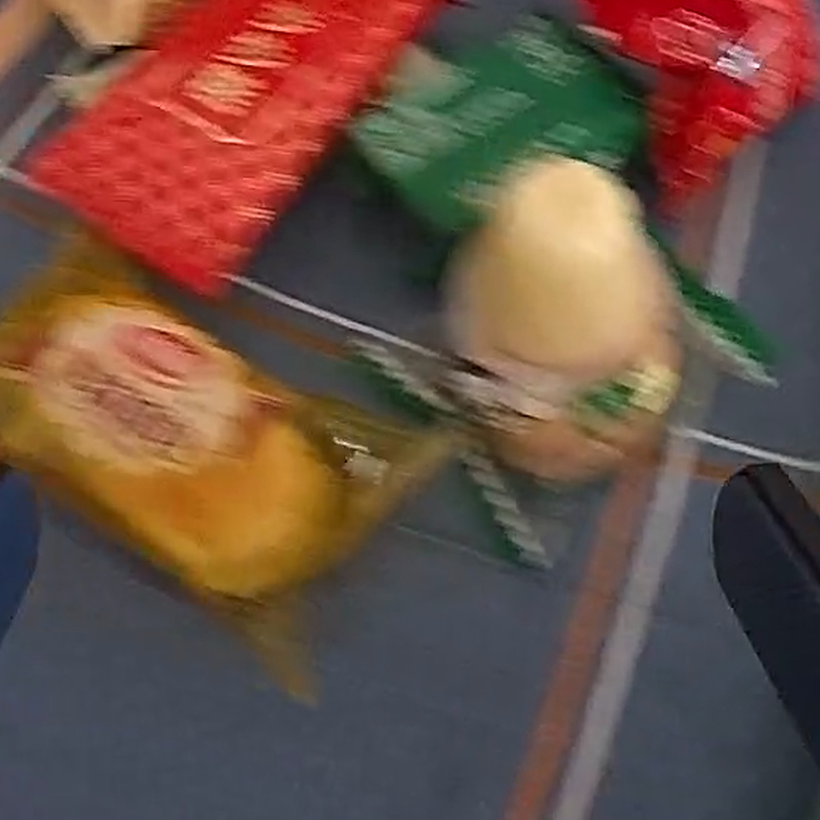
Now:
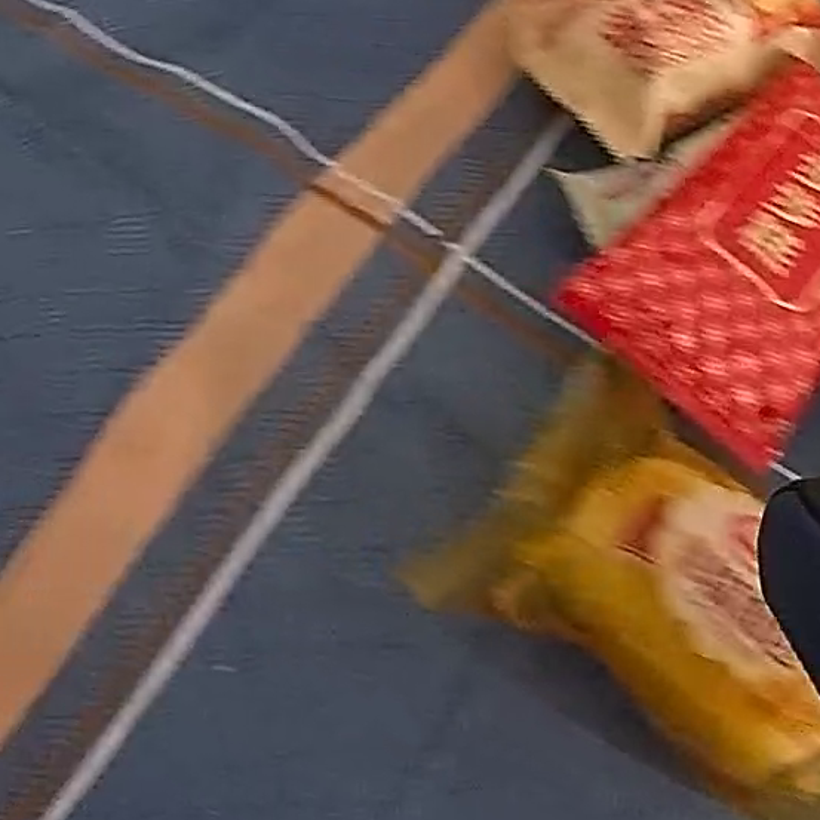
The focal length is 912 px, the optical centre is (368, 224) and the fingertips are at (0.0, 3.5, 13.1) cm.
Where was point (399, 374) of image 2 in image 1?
out of view
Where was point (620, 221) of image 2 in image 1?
[110, 104]
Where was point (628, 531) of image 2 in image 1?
[18, 354]
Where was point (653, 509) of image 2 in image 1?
[41, 332]
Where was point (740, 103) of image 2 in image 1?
out of view
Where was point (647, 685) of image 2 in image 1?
[71, 493]
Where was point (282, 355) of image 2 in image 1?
out of view
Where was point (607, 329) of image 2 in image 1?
[71, 196]
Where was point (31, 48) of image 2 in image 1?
out of view
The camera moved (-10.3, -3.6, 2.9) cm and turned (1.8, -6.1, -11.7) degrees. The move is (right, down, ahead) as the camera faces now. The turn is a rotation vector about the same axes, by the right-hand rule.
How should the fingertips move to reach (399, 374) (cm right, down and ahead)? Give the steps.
Match in image 1: out of view, so can't triangulate
Depth by eye ≈ 22.0 cm
Right of the camera = (x - centre x) × depth / focal length = (399 - 368) × 22.0 / 912 = 0.7 cm
Down from the camera = (y - centre y) × depth / focal length = (374 - 224) × 22.0 / 912 = 3.6 cm
From the fingertips = (right, down, depth) - fingertips = (0.7, 3.6, 22.0) - (0.0, 3.5, 13.1) = (0.7, 0.1, 8.9) cm
Between the fingers? no
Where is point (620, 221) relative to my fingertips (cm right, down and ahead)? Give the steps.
Match in image 1: (110, 104)
Lens distortion: small
Corrected for the turn = (110, 104) rotated by (-1.8, 6.1, 11.7) degrees = (238, 97)
Shift in x = 238 - 620 = -382 px
Pixels from centre = 238 - 368 = -130 px
Depth = (focal length × move right - pixels from centre × move ahead) / shift = (912 × (-10.3) - (-130) × 2.9) / (-382) = (-9393.6 - (-377)) / (-382) = -9016.6 / (-382) = 23.6 cm
Right of the camera ≈ 6.7 cm
Down from the camera ≈ -0.1 cm
From the fingertips = (right, down, depth) - fingertips = (6.7, -0.1, 23.6) - (0.0, 3.5, 13.1) = (6.7, -3.6, 10.5) cm
Between the fingers? no
